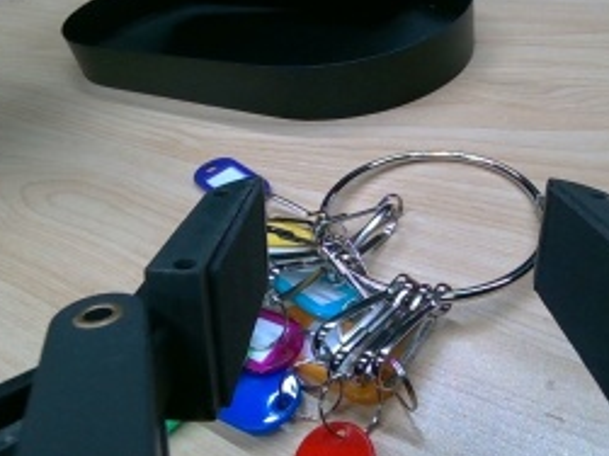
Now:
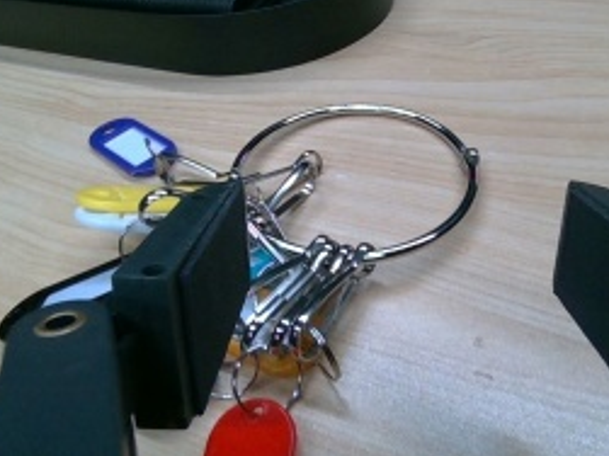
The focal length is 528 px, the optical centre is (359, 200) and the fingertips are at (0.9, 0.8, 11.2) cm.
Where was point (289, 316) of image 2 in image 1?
[372, 348]
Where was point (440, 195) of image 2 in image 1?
[516, 241]
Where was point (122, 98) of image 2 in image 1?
[223, 139]
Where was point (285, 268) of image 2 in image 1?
[368, 303]
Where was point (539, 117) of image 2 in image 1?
out of view
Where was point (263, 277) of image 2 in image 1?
[348, 311]
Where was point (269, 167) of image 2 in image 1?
[354, 208]
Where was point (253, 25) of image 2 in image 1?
[340, 74]
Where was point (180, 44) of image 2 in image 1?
[275, 91]
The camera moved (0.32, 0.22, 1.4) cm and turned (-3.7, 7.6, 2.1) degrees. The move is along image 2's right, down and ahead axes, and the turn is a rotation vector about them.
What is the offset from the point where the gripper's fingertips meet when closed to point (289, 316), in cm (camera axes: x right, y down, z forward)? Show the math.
In image 1: (372, 348)
Lens distortion: small
With the camera's turn undone = (372, 348) rotated by (3.7, -7.6, -2.1) degrees = (307, 313)
Shift in x = 307 − 289 = 18 px
Pixels from centre = 307 − 359 = -52 px
Depth = (focal length × move right − pixels from centre × move ahead) / shift = (528 × 0.32 − (-52) × 1.4) / 18 = (168.96 − (-72.8)) / 18 = 241.76 / 18 = 13.4 cm
Right of the camera = (x − centre x) × depth / focal length = (289 − 359) × 13.4 / 528 = -1.8 cm
Down from the camera = (y − centre y) × depth / focal length = (316 − 200) × 13.4 / 528 = 2.9 cm
From the fingertips = (right, down, depth) − fingertips = (-1.8, 2.9, 13.4) − (0.9, 0.8, 11.2) = (-2.7, 2.1, 2.2) cm
Would closing now pinch that exact spot? no
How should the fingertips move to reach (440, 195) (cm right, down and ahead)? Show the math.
In image 1: (516, 241)
Lens distortion: small
With the camera's turn undone = (516, 241) rotated by (3.7, -7.6, -2.1) degrees = (443, 202)
Shift in y = 202 − 195 = 7 px, too small to triangulate
Depth by eye ≈ 17.8 cm
Right of the camera = (x − centre x) × depth / focal length = (440 − 359) × 17.8 / 528 = 2.7 cm
Down from the camera = (y − centre y) × depth / focal length = (195 − 200) × 17.8 / 528 = -0.2 cm
From the fingertips = (right, down, depth) − fingertips = (2.7, -0.2, 17.8) − (0.9, 0.8, 11.2) = (1.8, -1.0, 6.6) cm
Would closing now pinch that exact spot? no
